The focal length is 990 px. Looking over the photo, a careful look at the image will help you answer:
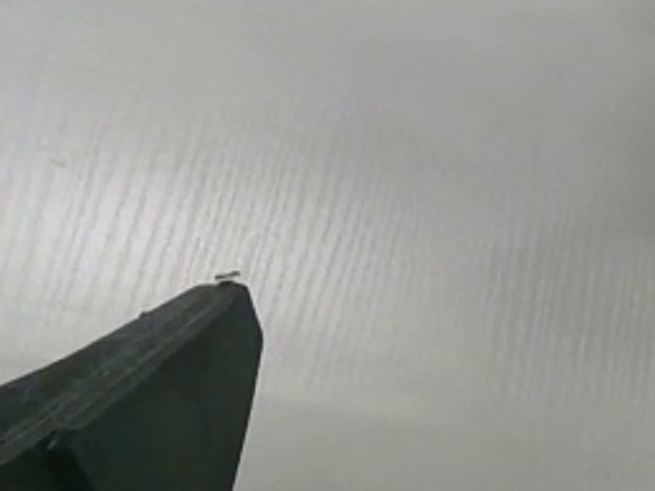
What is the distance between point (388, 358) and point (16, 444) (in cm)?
25.1

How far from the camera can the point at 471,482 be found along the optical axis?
0.34 m

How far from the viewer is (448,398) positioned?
0.34 metres

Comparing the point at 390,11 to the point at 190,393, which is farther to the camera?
the point at 390,11

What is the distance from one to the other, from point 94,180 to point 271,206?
0.06 m

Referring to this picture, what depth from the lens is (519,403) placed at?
34.2 centimetres

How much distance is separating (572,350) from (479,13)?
0.419 ft

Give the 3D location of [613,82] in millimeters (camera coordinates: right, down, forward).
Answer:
(108, -62, 361)

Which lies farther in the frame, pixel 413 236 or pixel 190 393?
pixel 413 236

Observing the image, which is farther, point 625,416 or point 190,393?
point 625,416

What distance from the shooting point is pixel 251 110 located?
345 millimetres

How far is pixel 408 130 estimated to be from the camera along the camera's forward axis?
350 millimetres

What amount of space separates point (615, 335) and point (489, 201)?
6.7 centimetres

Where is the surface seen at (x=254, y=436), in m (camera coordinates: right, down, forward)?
(-0.022, 0.061, 0.331)

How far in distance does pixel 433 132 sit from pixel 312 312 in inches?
3.00

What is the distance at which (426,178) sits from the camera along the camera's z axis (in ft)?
1.14

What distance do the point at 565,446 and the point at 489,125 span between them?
0.12 meters

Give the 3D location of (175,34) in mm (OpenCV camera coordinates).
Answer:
(-50, -72, 346)

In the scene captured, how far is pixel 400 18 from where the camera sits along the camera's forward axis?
355 mm

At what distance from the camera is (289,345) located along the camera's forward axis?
0.34 m

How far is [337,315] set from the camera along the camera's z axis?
0.34 meters
